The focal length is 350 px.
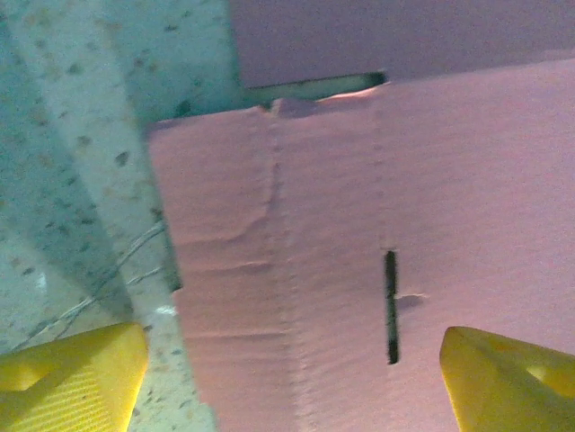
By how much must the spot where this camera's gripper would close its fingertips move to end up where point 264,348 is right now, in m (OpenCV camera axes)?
(-0.008, 0.006, 0.012)

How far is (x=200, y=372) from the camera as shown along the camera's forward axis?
102mm

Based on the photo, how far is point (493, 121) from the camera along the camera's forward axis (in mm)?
102

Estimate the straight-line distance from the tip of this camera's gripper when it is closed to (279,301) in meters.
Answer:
0.01

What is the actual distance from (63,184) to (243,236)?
0.04 meters

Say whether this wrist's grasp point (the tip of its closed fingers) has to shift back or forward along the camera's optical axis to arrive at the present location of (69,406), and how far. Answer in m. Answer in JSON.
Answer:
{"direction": "back", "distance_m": 0.029}

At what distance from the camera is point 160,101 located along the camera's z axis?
3.16 inches

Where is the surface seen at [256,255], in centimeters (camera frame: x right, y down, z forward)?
(-0.8, 1.1, 9.6)

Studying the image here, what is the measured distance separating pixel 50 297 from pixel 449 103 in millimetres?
117

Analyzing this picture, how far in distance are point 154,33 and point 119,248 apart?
51mm

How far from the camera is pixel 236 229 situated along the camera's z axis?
9.3 cm

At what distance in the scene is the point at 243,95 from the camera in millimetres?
84

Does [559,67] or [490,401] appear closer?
[490,401]

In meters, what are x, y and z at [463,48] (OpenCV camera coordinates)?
(0.048, -0.045, 0.094)

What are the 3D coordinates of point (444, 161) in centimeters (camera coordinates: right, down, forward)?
(4.6, -1.6, 10.2)

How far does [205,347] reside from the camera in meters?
0.10

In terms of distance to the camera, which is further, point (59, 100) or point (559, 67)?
point (559, 67)

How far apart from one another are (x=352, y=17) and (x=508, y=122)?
5.7 centimetres

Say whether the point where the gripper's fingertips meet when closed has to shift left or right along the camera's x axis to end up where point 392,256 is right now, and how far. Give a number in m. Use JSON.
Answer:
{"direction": "right", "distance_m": 0.031}

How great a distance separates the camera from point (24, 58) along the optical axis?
72 mm

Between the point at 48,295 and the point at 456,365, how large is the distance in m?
0.10

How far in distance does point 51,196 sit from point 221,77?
48mm

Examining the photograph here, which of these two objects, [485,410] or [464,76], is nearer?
[485,410]

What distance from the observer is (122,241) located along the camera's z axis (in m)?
0.09

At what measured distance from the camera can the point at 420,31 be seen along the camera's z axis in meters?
0.09
